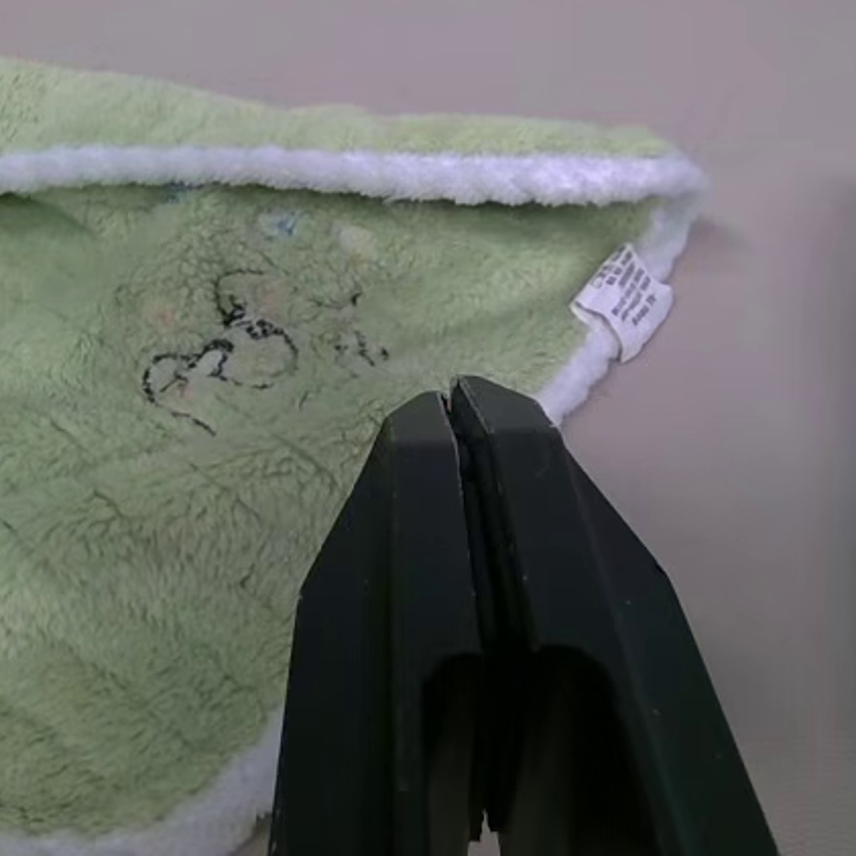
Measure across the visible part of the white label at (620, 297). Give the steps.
Actual size ~ 1.6 cm
Edge pixels: (595, 272), (654, 331)
Size in pixels = sqrt((654 - 595)**2 + (331 - 272)**2) = 83 px
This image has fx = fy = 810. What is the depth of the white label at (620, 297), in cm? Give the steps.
Distance from the camera = focal length * actual size / size in pixels = 810 * 1.6 / 83 = 15.6 cm
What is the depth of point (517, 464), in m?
0.072
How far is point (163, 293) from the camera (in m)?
0.158
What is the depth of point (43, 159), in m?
0.168
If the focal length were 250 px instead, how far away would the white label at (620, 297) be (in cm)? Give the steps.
Distance from the camera = focal length * actual size / size in pixels = 250 * 1.6 / 83 = 4.8 cm
